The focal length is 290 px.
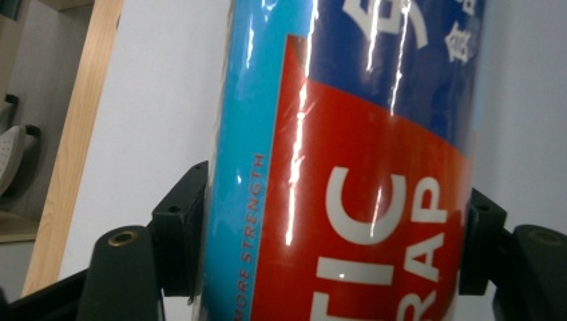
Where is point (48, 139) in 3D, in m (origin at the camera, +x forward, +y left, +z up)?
(1.330, 1.085, 0.097)

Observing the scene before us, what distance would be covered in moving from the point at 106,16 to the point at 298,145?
422 millimetres

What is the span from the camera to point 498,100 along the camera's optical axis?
0.165 m

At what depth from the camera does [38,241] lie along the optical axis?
35.2 centimetres

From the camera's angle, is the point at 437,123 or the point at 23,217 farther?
the point at 23,217

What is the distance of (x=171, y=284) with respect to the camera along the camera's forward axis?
0.075 metres

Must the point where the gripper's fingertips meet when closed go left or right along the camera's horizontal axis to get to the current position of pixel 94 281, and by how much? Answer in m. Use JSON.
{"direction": "left", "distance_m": 0.046}

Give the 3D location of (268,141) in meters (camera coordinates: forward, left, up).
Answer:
(0.061, 0.003, 0.004)

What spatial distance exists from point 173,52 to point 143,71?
40mm

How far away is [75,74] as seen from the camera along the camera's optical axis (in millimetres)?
1326

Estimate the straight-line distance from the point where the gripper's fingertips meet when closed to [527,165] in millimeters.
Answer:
129

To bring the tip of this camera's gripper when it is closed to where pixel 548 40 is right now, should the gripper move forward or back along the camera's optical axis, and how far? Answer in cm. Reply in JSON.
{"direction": "forward", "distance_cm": 4.6}

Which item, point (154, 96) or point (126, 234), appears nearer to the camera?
point (126, 234)

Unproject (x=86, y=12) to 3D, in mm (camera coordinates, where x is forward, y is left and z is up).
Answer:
(1369, 939, 705)

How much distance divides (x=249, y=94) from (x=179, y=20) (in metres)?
0.270

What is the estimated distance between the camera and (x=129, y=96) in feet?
0.978

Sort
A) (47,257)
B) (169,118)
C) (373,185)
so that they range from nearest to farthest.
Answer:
(373,185) → (169,118) → (47,257)

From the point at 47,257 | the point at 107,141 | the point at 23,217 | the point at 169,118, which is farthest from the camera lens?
the point at 23,217

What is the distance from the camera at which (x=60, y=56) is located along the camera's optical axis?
139.8 cm

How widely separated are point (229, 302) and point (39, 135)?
5.730 ft

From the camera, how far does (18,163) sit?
1.322m

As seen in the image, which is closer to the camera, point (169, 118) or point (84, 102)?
point (169, 118)

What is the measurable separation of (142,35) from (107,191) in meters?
0.166

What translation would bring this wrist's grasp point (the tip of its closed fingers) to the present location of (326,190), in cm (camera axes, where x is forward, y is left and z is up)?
(-5.6, 0.1, 0.2)

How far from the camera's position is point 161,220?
7.1 cm

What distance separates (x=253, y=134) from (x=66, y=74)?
66.71 inches

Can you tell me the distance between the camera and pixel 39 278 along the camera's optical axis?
13.15 inches
